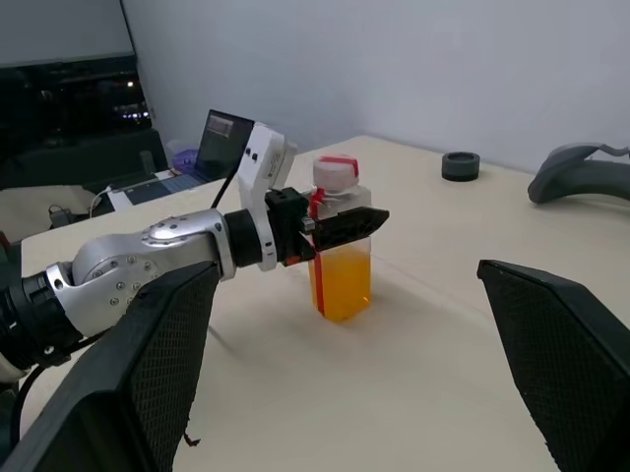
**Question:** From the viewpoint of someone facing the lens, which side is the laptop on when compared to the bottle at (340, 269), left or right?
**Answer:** right

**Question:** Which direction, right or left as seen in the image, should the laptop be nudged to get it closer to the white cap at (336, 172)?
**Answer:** right

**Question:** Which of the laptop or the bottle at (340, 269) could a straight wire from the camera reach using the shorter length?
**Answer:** the bottle

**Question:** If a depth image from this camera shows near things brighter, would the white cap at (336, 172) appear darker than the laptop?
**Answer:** no

